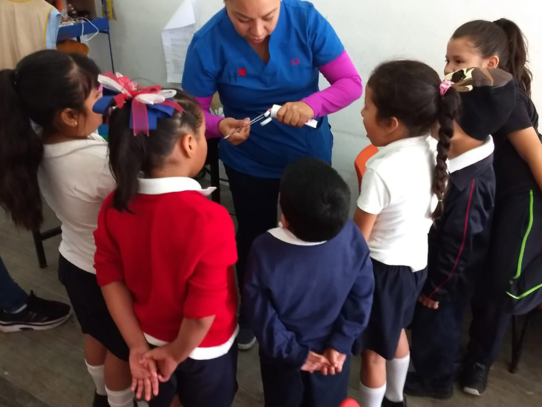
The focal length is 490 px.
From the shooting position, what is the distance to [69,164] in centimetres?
130

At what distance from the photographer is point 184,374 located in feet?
4.23

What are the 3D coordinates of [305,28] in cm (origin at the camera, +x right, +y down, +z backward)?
(11, -55, -154)

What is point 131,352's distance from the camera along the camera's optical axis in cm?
127

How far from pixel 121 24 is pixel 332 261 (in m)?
2.52

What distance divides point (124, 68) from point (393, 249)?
2.49 m

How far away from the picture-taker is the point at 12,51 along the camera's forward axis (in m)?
2.43

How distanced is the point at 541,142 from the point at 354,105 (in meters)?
1.12

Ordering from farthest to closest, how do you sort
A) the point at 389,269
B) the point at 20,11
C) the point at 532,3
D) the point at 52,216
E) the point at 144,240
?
the point at 52,216 → the point at 20,11 → the point at 532,3 → the point at 389,269 → the point at 144,240

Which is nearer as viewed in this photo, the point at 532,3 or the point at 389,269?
the point at 389,269

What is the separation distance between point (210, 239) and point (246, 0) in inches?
27.9

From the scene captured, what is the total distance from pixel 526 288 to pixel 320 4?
158 centimetres

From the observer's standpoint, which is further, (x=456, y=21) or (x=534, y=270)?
(x=456, y=21)

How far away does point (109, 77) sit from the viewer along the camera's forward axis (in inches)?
42.7

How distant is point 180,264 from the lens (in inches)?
43.6

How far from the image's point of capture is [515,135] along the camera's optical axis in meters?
1.44

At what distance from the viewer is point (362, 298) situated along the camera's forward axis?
125cm

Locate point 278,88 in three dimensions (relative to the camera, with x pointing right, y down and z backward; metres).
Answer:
(0.02, -0.38, -1.60)

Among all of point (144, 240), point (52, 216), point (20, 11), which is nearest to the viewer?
point (144, 240)

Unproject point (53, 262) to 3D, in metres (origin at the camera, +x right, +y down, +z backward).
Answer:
(-1.11, 0.30, -2.57)

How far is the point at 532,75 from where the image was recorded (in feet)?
6.46

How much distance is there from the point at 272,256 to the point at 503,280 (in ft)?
2.74

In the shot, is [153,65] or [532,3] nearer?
[532,3]
